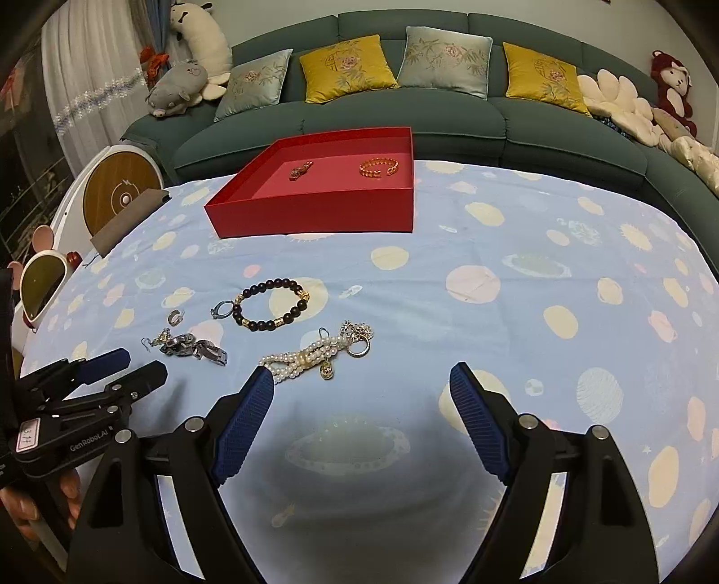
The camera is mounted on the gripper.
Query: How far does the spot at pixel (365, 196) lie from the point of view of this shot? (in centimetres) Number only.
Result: 24.4
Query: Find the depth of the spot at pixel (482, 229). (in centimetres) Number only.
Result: 26.2
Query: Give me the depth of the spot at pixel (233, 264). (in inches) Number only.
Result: 10.7
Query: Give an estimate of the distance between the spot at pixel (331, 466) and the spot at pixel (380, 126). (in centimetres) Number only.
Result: 90.2
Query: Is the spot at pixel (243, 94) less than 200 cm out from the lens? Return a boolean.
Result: true
